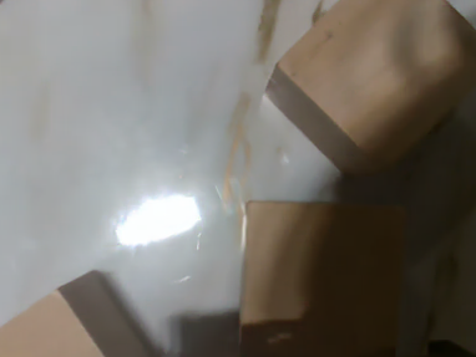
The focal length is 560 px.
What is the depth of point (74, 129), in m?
0.275
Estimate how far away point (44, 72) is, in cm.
27.5
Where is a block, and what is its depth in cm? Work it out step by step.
Position in the image: (325, 249)
Opposite edges: (242, 298), (398, 306)
Span in pixels = √((398 − 242)² + (306 − 298)²) = 156 px
Actual span ≈ 5.8 cm
Distance from the camera = focal length × actual span / span in pixels = 560 × 5.8 / 156 = 20.8 cm
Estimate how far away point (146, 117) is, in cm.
27.3
